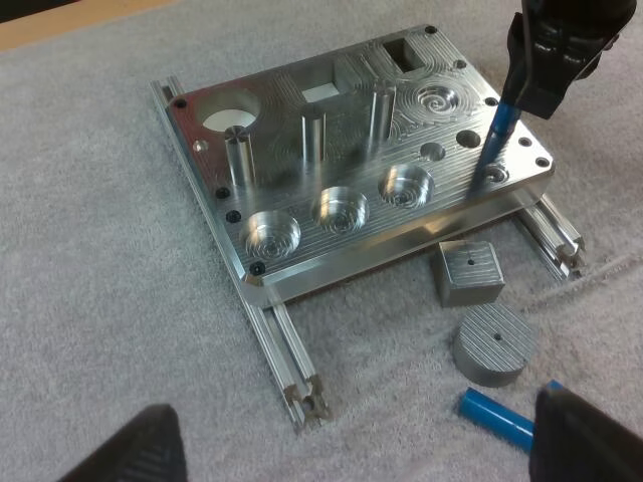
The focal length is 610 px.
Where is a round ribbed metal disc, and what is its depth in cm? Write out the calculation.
Pixel: (494, 345)
Opposite edges: (475, 382), (511, 310)
Size in the image = sqrt((511 - 475)^2 + (382 - 310)^2) = 80 px
Physical size ≈ 5.2 cm
Distance = focal length * physical size / size in the image = 610 * 5.2 / 80 = 39.6 cm
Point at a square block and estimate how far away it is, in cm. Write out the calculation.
Pixel: (467, 273)
Opposite edges: (434, 276), (500, 268)
Size in the image = sqrt((500 - 434)^2 + (276 - 268)^2) = 66 px
Physical size ≈ 4.5 cm
Distance = focal length * physical size / size in the image = 610 * 4.5 / 66 = 41.6 cm
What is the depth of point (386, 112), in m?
0.42
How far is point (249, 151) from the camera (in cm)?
39.1
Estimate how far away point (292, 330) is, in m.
0.39
